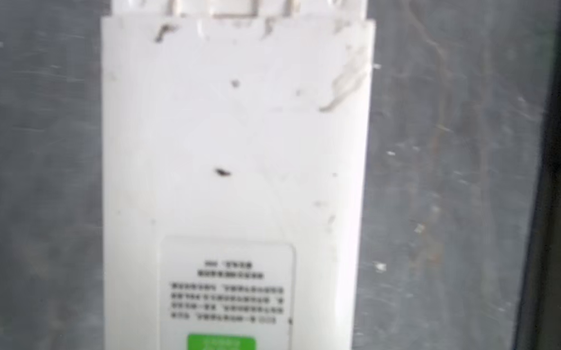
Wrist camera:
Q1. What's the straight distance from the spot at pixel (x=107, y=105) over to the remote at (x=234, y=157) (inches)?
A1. 1.1 in.

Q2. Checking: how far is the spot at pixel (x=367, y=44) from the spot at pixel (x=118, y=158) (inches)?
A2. 2.1 in.

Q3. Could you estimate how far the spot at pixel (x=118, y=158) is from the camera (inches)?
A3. 2.9 in.

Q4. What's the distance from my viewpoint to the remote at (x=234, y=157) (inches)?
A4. 3.0 in.

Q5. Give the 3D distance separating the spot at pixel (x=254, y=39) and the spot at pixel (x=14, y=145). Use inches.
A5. 6.0 in.

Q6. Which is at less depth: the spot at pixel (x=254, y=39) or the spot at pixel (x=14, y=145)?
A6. The spot at pixel (x=254, y=39).

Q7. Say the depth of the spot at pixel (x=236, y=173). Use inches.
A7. 3.0 in.

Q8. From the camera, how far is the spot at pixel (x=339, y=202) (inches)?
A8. 3.1 in.

